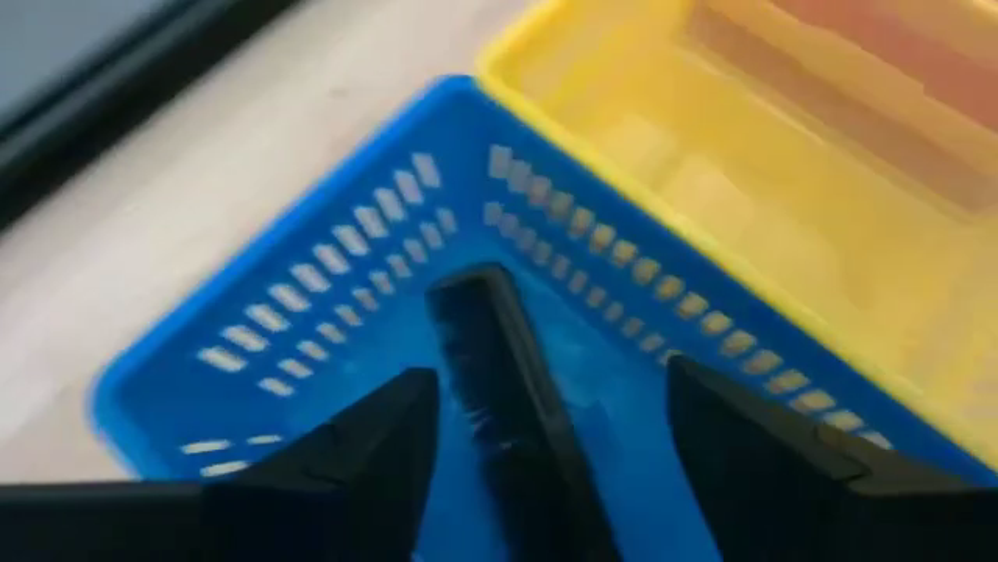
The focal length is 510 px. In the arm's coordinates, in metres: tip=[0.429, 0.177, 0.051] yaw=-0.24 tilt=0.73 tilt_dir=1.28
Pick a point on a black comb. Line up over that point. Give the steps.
Black comb: at (499, 397)
Spot straight below the gripper: (534, 401)
Gap right in the picture ~ -0.010 m
Gap up in the picture ~ 0.003 m
Picture right, in the arm's axes = (cos(yaw), sin(yaw)) = (cos(-0.24), sin(-0.24)) = (0.971, -0.238)
Picture up, in the arm's axes = (-sin(yaw), cos(yaw)) = (0.238, 0.971)
Move = gap right * picture right + gap up * picture up = -0.010 * (0.971, -0.238) + 0.003 * (0.238, 0.971) = (-0.009, 0.005) m
Goal = tip + move = (0.429, 0.177) + (-0.009, 0.005) = (0.420, 0.182) m
Distance to move = sqrt((-0.009)**2 + 0.005**2) = 0.010 m
Lined up before moving (within 0.02 m)? 0.010 < 0.02, so yes
